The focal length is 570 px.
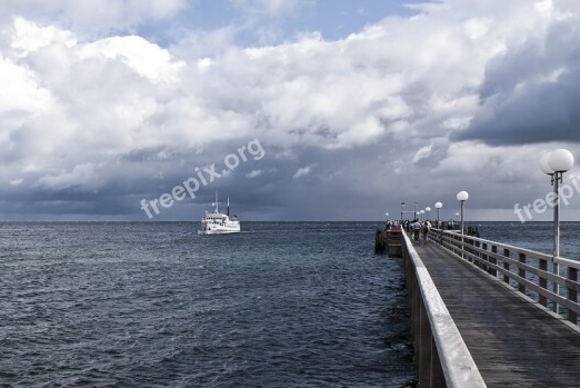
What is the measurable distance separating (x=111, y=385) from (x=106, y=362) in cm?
196

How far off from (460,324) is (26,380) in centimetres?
936

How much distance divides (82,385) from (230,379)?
328cm

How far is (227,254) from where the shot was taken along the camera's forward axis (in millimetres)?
58583

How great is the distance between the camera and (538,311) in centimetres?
1064

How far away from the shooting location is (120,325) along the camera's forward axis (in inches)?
758

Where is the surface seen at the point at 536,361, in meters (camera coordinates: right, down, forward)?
(2.87, 1.98, 7.02)

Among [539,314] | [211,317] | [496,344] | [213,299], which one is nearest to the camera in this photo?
[496,344]

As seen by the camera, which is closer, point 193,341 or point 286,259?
point 193,341

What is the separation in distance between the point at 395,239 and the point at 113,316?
1351 inches

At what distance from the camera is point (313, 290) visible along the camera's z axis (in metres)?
28.9

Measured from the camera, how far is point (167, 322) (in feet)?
64.4

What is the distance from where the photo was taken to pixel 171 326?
62.3 feet

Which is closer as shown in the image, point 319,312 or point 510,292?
point 510,292

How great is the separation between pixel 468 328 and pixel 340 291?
19.7 meters

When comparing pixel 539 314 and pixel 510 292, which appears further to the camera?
pixel 510 292

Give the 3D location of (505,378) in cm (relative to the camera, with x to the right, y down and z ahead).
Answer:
(226, 197, 629)

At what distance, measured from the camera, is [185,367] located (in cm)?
1376

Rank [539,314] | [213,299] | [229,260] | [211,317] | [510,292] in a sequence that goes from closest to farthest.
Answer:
[539,314] → [510,292] → [211,317] → [213,299] → [229,260]

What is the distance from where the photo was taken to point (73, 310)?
876 inches

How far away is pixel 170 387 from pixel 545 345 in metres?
7.57

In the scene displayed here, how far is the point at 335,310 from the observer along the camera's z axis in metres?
22.6

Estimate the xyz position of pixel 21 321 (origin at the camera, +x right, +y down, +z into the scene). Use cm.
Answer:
(-966, 462, 1968)
